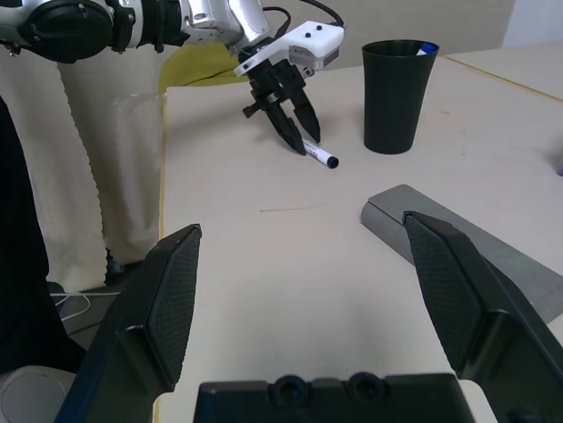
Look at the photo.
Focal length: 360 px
Prompt: Please estimate how far the surface at 288,241 lies from the surface at 60,147.
Response: approx. 1096 mm

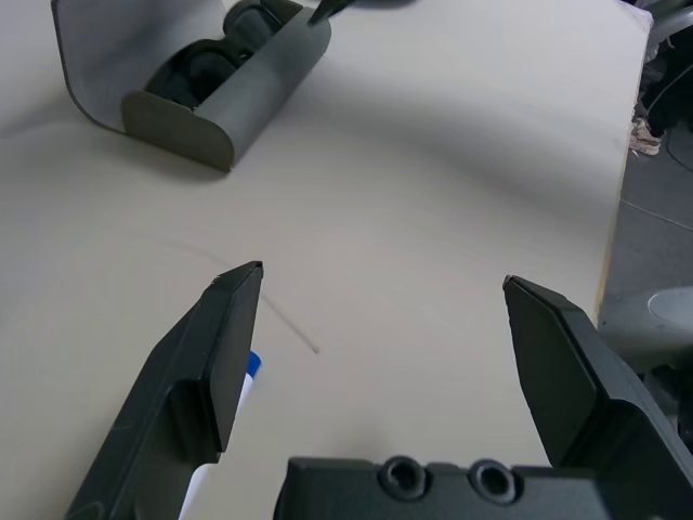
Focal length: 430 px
Prompt: Please estimate how far the surface at 586,256 lies from the surface at 207,247.
Response: approx. 212 mm

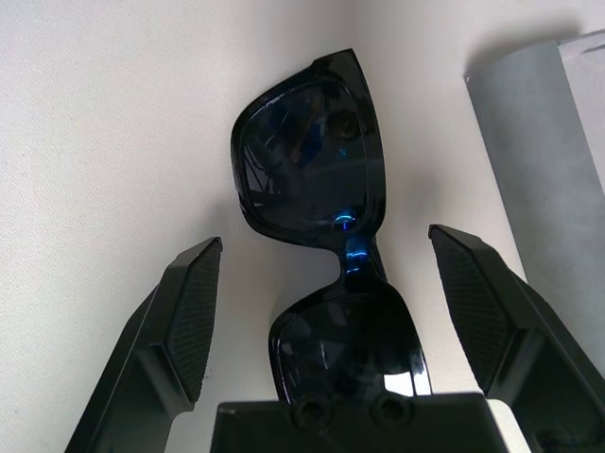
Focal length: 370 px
Prompt: Please estimate how far the surface at 463,299 lies from the surface at 153,33.
Response: approx. 144 mm

